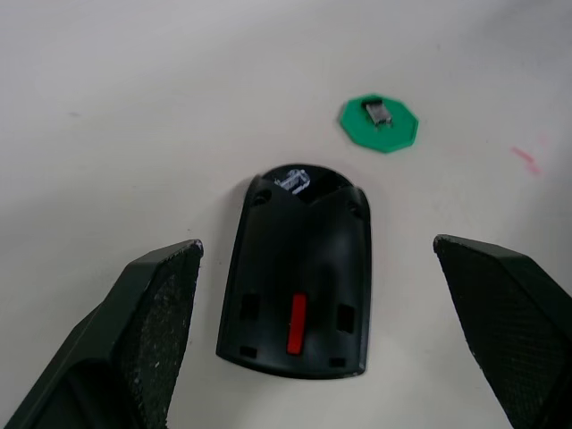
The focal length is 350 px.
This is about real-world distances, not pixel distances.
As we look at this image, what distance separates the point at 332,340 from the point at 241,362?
34 mm

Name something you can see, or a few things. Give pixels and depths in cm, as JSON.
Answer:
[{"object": "green disc", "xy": [378, 122], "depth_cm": 21.3}]

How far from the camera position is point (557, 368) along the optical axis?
0.06 metres

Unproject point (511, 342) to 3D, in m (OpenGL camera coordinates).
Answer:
(0.045, -0.026, -0.070)

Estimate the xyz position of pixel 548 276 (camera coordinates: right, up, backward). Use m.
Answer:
(0.051, -0.012, -0.068)

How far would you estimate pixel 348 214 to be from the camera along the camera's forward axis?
155 millimetres

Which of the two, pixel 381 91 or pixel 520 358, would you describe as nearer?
pixel 520 358

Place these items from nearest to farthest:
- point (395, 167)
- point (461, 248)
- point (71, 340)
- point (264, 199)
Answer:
point (71, 340), point (461, 248), point (264, 199), point (395, 167)

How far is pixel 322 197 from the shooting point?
16.0cm

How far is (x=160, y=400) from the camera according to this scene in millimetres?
70

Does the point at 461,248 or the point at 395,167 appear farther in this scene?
the point at 395,167

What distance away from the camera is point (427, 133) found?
21.9cm

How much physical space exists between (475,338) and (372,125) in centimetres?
15.5

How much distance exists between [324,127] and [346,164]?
3.1cm

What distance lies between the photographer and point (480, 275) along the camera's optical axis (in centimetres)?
8.0

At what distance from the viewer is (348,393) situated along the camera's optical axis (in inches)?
5.40

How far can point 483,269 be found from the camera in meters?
0.08

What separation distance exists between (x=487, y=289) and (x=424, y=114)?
178 mm
